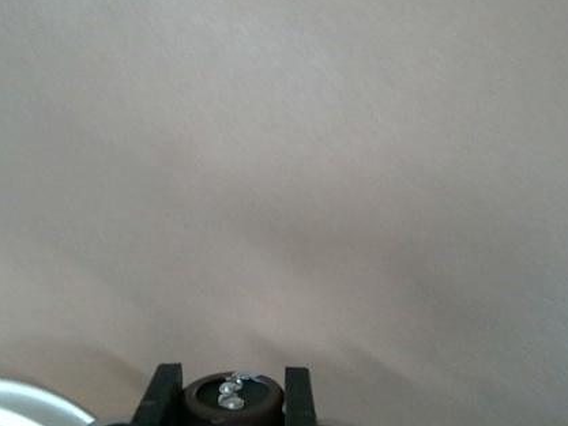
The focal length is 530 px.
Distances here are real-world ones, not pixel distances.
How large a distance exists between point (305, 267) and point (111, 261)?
8.3cm

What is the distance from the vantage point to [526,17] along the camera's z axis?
18.8cm

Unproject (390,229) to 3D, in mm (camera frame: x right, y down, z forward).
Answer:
(40, 6, 204)

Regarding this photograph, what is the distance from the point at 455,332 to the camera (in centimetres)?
20.5

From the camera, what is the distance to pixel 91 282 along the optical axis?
0.737 feet

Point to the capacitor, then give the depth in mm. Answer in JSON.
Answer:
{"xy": [230, 408], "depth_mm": 138}

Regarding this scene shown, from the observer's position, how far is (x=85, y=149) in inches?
8.56

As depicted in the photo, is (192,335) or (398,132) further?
(192,335)

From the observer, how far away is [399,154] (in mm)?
200

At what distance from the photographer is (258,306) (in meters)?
0.215

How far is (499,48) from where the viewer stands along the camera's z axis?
191mm

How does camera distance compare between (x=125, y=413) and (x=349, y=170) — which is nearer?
(x=349, y=170)

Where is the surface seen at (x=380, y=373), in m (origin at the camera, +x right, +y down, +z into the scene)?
(0.038, 0.064, 0.211)

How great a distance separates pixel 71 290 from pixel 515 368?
18.4cm

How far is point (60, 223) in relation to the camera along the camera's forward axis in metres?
0.223

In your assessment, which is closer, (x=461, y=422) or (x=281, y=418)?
(x=281, y=418)

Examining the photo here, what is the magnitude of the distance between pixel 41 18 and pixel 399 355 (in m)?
0.200

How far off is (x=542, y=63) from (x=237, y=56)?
0.111 meters
